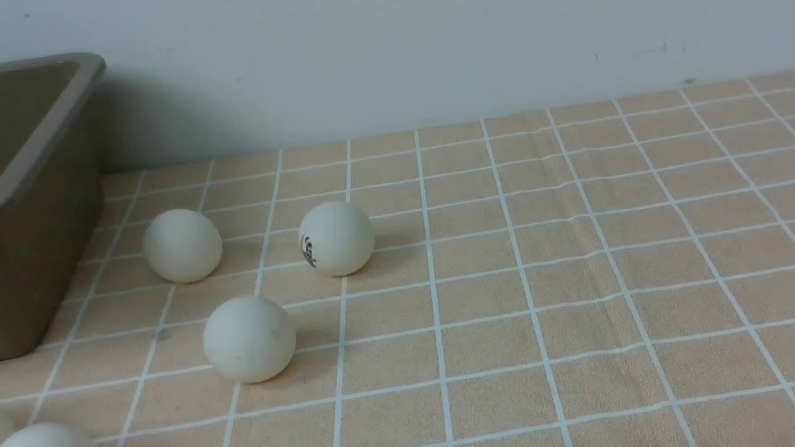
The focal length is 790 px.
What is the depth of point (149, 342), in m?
0.41
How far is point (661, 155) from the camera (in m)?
0.50
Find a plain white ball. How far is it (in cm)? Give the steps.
Pixel: (182, 244)
Edges: (182, 209), (182, 282)
Size in the image = 282 - 209 = 73 px
True size: about 3.9 cm
Distance = focal length * true size / size in the image = 790 * 3.9 / 73 = 42.2 cm
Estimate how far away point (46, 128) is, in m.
0.41
